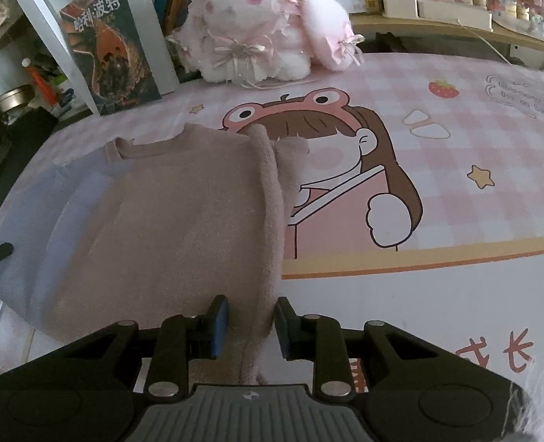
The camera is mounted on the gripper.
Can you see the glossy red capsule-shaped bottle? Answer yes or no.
no
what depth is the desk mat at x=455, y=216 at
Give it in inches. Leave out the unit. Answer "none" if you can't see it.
7.1
